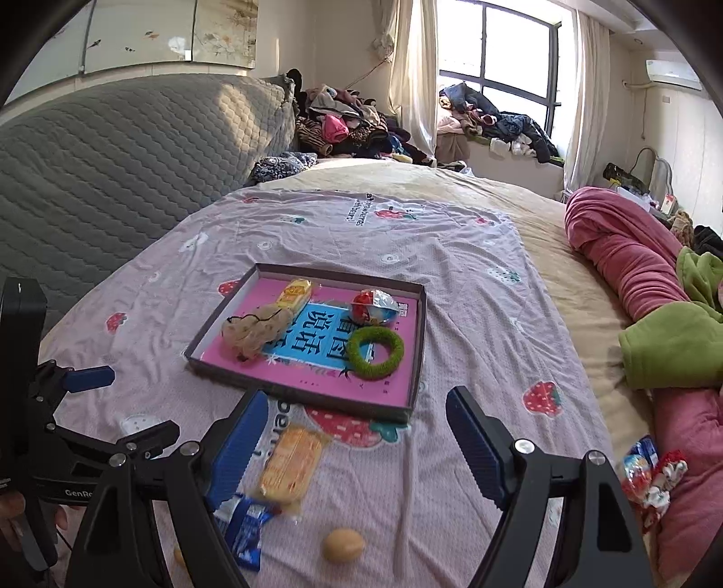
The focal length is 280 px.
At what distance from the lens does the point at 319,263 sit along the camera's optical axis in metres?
0.509

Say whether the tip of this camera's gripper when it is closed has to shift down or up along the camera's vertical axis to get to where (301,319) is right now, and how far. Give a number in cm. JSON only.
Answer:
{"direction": "up", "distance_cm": 3.2}

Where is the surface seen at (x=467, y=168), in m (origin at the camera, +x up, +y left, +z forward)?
(1.239, -0.906, 1.956)

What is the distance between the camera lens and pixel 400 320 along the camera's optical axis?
0.418m

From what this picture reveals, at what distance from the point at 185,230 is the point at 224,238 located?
15.9 cm

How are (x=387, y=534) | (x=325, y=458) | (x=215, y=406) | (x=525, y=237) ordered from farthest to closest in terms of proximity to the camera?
(x=525, y=237), (x=215, y=406), (x=325, y=458), (x=387, y=534)

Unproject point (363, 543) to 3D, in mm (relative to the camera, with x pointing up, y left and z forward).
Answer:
(-193, -4, 177)

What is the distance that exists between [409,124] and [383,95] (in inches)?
15.55

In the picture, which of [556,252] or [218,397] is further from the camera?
[556,252]

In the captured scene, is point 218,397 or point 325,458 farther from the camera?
point 218,397

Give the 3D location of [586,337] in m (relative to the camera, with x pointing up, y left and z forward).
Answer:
(-0.041, -0.435, 0.399)

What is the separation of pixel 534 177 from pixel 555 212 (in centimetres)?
164.4

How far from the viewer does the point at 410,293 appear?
0.452m

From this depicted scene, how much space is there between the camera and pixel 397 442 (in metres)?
0.276

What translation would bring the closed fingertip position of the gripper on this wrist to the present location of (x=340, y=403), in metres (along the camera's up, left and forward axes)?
(-0.059, 0.021, 0.164)

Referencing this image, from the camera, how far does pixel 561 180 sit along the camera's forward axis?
201.9cm

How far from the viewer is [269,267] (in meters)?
0.483

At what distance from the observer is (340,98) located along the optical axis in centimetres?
156.4

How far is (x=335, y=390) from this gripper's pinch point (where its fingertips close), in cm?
20.7

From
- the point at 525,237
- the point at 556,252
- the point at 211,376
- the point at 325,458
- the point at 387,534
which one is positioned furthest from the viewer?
the point at 525,237

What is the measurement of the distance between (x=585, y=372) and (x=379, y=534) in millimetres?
399

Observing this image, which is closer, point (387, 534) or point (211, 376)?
point (387, 534)

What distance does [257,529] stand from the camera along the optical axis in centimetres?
17.5

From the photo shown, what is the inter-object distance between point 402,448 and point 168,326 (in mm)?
406

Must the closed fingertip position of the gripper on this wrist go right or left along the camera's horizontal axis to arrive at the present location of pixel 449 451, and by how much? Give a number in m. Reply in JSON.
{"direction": "right", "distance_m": 0.095}

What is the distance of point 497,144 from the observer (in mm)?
2041

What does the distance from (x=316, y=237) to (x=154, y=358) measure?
0.420m
